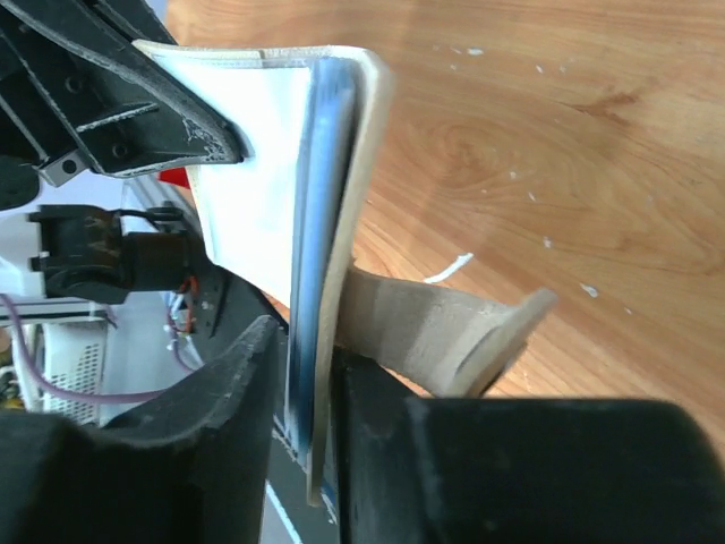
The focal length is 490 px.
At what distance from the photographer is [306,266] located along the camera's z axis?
0.356ft

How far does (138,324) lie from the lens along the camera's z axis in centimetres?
68.5

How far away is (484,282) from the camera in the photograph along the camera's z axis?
23.6cm

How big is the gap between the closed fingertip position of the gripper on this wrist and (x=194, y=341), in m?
0.40

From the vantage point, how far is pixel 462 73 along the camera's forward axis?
244 mm

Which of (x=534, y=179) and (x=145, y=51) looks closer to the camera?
(x=145, y=51)

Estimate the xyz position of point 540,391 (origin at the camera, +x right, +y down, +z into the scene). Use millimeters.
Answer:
(76, 51, 214)

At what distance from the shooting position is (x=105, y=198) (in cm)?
70.7

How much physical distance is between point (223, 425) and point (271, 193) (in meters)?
0.10

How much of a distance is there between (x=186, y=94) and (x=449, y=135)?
13.9 cm

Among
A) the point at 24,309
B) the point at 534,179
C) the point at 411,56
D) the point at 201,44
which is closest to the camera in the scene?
the point at 534,179

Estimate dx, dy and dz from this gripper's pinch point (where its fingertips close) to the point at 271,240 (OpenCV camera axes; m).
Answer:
(-0.015, -0.029, 0.028)

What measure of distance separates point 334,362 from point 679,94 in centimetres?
15.3

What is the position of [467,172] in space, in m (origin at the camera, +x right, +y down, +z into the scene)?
(0.051, -0.049, 0.243)

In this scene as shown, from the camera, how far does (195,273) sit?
1.615ft

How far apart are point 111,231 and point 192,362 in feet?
0.54

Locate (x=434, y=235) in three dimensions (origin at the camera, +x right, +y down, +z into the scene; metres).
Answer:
(0.037, -0.019, 0.259)

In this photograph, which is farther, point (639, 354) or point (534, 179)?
point (534, 179)

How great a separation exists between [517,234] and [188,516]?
0.19 metres

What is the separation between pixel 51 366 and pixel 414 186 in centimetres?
77.6

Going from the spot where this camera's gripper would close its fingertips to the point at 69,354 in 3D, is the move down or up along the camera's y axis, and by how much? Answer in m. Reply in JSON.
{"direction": "down", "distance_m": 0.124}

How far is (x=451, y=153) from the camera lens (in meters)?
0.25

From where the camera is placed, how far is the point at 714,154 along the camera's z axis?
0.17m

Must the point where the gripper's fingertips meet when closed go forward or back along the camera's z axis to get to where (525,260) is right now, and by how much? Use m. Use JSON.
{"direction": "forward", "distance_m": 0.072}

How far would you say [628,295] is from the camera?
0.617 feet

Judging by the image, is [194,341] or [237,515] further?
[194,341]

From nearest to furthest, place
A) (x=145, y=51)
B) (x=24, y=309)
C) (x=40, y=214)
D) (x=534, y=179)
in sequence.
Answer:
(x=145, y=51)
(x=534, y=179)
(x=40, y=214)
(x=24, y=309)
